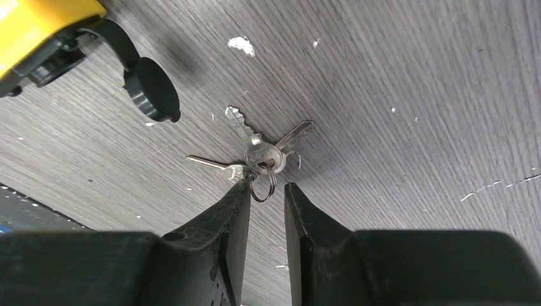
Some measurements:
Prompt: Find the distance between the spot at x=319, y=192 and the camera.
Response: 15.9 centimetres

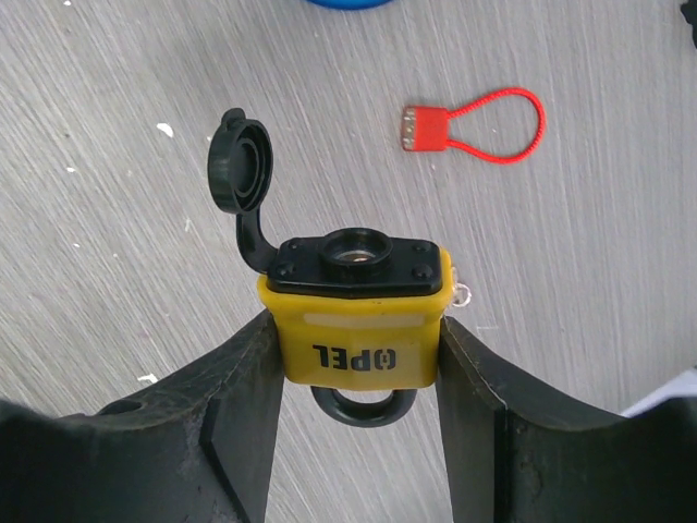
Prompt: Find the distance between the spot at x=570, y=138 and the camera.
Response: 43.0 centimetres

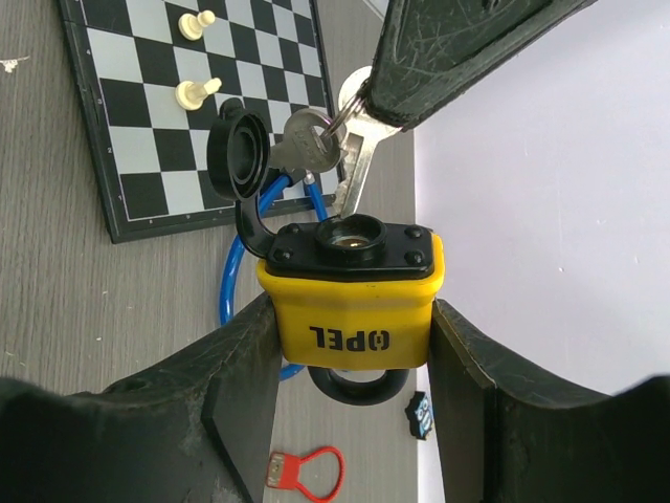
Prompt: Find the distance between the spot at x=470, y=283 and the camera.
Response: 75.6 centimetres

